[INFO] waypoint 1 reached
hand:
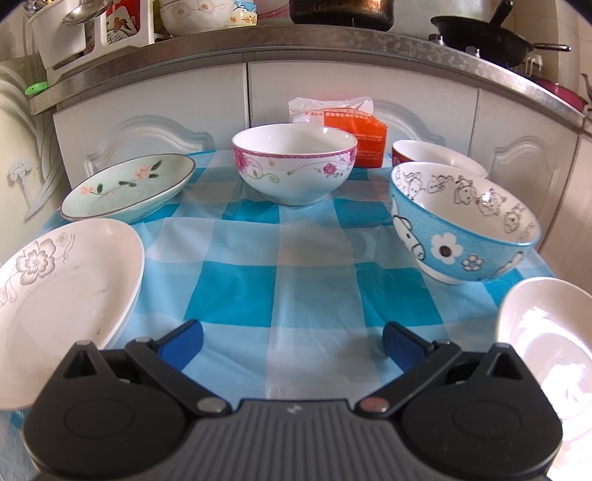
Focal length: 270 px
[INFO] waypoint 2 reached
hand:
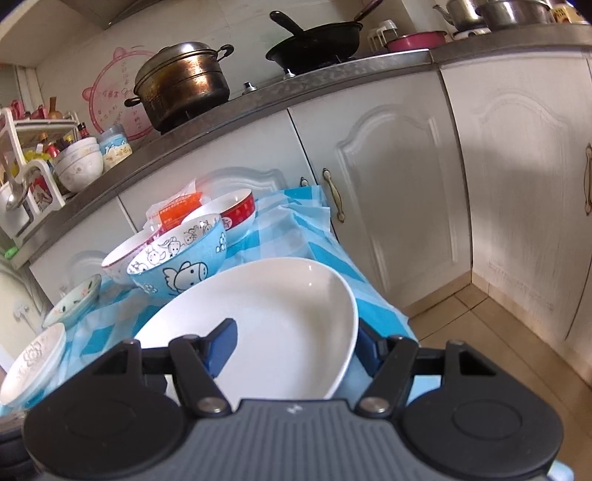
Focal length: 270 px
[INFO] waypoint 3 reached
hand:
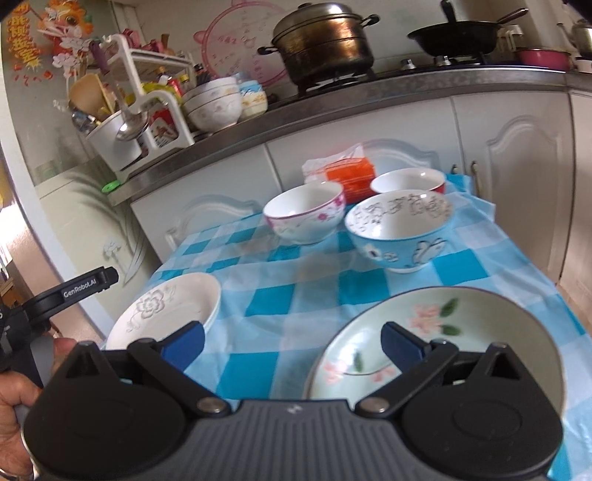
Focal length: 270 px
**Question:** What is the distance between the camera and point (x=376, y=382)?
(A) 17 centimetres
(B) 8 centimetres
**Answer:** A

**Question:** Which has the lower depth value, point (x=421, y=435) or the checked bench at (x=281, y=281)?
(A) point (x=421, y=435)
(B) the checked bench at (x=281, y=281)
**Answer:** A

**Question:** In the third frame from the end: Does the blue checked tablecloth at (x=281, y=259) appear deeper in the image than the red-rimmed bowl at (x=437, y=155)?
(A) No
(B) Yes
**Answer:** A

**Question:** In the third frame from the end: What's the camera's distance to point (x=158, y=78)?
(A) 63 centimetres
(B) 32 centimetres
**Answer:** B

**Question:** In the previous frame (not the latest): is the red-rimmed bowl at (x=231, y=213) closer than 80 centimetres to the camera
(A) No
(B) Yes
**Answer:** B

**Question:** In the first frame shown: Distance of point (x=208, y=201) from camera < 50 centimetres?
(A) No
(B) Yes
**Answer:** B

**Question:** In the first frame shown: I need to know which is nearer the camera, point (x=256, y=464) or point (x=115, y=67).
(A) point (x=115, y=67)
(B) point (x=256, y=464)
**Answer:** B

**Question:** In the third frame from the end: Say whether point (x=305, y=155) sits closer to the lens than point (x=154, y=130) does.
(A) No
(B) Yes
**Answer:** B

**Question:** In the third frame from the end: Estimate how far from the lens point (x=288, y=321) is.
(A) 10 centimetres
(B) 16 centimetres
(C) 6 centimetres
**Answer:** B

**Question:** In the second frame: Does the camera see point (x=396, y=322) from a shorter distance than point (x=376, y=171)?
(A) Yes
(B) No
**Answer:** A

